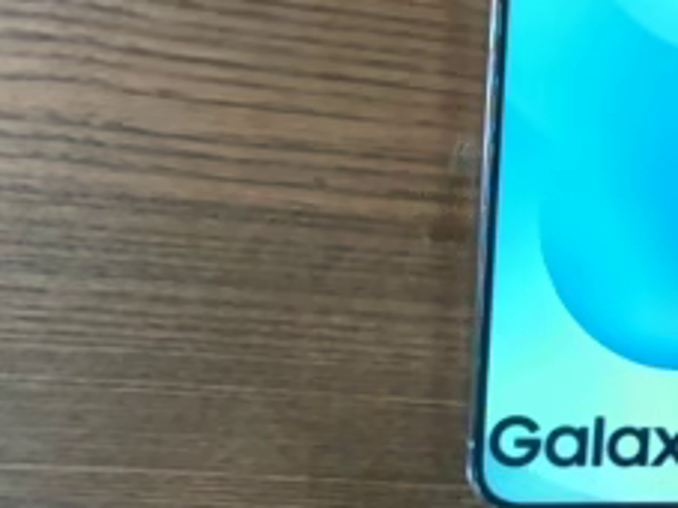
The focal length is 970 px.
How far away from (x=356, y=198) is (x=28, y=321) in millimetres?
56

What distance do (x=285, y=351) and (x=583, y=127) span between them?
62 millimetres

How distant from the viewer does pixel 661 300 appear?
15.6 cm

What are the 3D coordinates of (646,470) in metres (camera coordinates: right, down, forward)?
(0.053, 0.037, 0.159)

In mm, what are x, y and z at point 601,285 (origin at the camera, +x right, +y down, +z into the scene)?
(43, 5, 155)

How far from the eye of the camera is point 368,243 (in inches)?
6.45

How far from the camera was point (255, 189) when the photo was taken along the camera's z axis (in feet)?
0.53

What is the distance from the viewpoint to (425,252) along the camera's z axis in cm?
16.4

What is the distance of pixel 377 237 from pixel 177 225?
0.106 ft

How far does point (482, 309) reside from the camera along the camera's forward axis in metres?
0.16

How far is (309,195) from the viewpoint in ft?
0.54

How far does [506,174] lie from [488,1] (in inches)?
1.17

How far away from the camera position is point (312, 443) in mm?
167

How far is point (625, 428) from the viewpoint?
159 mm

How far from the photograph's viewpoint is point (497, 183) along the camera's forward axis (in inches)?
6.09

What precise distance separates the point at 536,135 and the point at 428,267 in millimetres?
29

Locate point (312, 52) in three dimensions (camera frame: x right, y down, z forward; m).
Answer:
(-0.004, -0.033, 0.160)

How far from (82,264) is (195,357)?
23 millimetres
